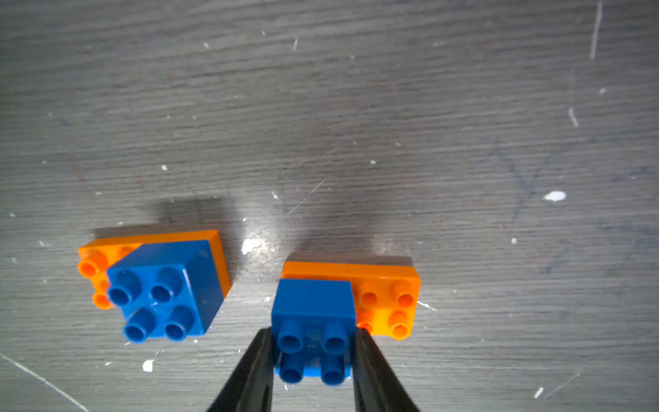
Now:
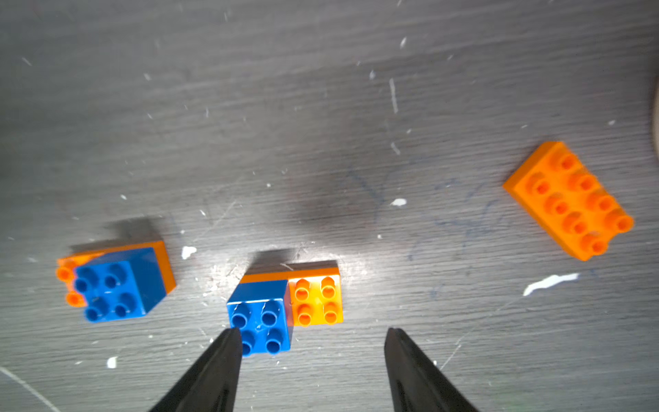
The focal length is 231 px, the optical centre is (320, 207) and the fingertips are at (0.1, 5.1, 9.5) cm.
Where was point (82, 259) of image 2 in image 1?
[112, 250]
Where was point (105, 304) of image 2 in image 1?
[150, 319]
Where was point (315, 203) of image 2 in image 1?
[435, 191]
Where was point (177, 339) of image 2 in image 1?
[229, 345]
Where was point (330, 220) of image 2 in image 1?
[451, 215]
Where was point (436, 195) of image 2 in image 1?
[612, 189]
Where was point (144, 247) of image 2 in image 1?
[196, 240]
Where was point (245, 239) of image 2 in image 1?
[330, 233]
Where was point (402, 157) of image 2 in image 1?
[580, 131]
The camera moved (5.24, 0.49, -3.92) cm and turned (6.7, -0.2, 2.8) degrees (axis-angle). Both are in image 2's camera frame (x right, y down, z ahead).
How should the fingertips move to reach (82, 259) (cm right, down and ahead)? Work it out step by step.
In image 1: (112, 250)
Lens distortion: small
With the camera's turn undone = (112, 250) rotated by (-6.7, 0.2, -2.8) degrees = (110, 289)
Parallax in y = 289 - 259 = 30 px
Pixels from centre = 289 - 207 = 82 px
Depth = (focal length * move down - pixels from centre * move ahead) / parallax = (231 * 0.49 - 82 * (-3.92)) / 30 = (113.19 - (-321.44)) / 30 = 434.63 / 30 = 14.5 cm
Right of the camera: about -15.0 cm
Down from the camera: about 3.1 cm
Offset = (right, down, depth) - fingertips = (-15.0, 3.1, 14.5) - (0.1, 5.1, 9.5) = (-15.1, -2.0, 5.0) cm
Is that point where the fingertips would close? no
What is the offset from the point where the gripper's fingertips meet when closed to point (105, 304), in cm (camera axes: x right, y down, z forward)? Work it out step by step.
In image 1: (150, 319)
Lens distortion: small
With the camera's turn undone = (150, 319) rotated by (-6.7, 0.2, -2.8) degrees = (146, 363)
Parallax in y = 363 - 304 = 59 px
Pixels from centre = 363 - 207 = 156 px
Depth = (focal length * move down - pixels from centre * move ahead) / parallax = (231 * 0.49 - 156 * (-3.92)) / 59 = (113.19 - (-611.52)) / 59 = 724.71 / 59 = 12.3 cm
Right of the camera: about -11.5 cm
Down from the camera: about 4.8 cm
Offset = (right, down, depth) - fingertips = (-11.5, 4.8, 12.3) - (0.1, 5.1, 9.5) = (-11.6, -0.3, 2.8) cm
Is that point where the fingertips would close? no
